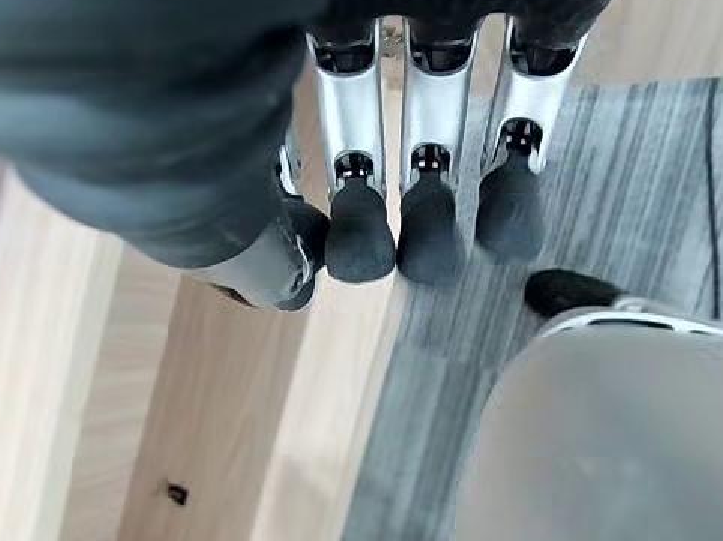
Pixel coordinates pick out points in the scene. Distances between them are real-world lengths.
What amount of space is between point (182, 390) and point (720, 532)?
694mm

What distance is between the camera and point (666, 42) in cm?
46.7

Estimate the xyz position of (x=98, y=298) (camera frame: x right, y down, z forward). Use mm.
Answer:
(-150, 16, 263)

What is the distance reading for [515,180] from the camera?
0.407 feet

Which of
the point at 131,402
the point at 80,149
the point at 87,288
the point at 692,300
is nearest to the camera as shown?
the point at 80,149

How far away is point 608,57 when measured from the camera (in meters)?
0.509

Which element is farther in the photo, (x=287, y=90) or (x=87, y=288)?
(x=87, y=288)

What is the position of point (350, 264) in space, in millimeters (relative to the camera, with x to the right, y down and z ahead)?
(-3, -2, 119)

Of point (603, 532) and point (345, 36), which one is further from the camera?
point (603, 532)

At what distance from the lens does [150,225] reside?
0.061 m

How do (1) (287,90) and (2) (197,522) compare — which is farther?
(2) (197,522)

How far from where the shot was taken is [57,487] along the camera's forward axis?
270mm

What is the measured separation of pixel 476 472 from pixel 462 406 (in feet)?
1.714

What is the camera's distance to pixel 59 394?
262 mm

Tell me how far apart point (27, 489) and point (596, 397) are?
11.98 inches

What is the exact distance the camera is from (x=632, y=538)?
0.439 feet

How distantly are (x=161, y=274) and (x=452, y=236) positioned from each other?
64.3 centimetres

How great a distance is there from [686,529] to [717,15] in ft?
1.515

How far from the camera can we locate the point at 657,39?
1.527 ft

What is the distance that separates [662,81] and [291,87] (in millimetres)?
630

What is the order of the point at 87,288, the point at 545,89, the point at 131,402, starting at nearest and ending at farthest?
the point at 545,89, the point at 87,288, the point at 131,402

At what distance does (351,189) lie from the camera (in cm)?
13.0

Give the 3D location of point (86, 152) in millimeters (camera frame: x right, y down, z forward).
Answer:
(-28, -12, 46)
